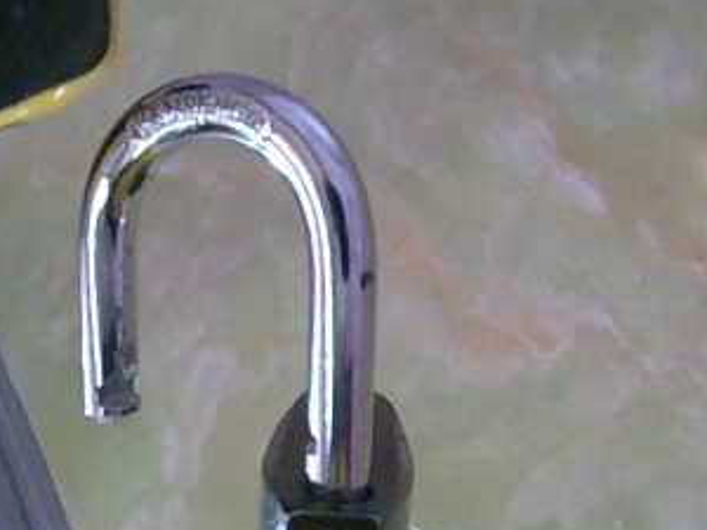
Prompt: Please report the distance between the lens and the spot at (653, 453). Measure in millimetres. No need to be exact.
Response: 200mm.

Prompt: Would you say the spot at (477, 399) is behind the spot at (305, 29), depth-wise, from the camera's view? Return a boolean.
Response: False

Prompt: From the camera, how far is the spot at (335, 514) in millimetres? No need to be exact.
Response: 67mm.

